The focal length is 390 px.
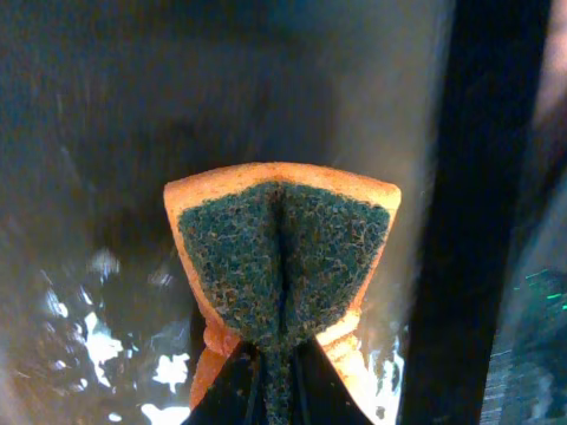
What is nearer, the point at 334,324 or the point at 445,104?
the point at 334,324

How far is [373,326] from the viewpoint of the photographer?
0.456ft

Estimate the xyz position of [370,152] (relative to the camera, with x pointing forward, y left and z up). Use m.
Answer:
(0.128, -0.029, 0.020)

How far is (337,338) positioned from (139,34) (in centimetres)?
9.6

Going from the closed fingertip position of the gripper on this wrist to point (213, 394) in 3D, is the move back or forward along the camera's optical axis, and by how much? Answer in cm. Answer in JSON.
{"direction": "back", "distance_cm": 3.3}

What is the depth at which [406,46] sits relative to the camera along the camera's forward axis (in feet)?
0.41

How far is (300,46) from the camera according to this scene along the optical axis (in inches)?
4.60

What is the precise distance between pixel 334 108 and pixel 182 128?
0.157ft

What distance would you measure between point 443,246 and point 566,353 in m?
0.09

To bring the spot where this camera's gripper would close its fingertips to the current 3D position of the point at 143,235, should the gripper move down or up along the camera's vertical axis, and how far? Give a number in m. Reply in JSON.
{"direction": "up", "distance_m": 0.027}

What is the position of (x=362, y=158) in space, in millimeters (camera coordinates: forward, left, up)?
(128, -26, 18)

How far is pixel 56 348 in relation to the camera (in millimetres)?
113

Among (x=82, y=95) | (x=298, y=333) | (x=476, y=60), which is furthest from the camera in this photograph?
(x=476, y=60)

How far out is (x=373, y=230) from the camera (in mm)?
87

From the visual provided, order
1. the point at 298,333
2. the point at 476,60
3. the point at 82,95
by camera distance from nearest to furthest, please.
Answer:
the point at 298,333, the point at 82,95, the point at 476,60

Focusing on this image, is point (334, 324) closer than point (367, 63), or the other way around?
point (334, 324)

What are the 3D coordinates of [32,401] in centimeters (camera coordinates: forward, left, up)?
(11.4, 7.6, -5.8)

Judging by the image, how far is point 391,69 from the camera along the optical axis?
12.5 cm

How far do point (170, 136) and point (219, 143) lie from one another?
0.01 meters

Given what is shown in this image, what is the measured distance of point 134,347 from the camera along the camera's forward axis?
0.12 meters

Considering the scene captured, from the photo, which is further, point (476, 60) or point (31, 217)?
point (476, 60)

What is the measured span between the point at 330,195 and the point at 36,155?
0.08m

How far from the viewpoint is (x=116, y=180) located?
0.11 m

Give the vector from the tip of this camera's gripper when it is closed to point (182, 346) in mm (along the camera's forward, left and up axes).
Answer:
(28, 30, -10)

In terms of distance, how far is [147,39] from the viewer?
0.11m

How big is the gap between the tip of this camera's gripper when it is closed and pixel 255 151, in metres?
0.06

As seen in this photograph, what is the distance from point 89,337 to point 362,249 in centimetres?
8.7
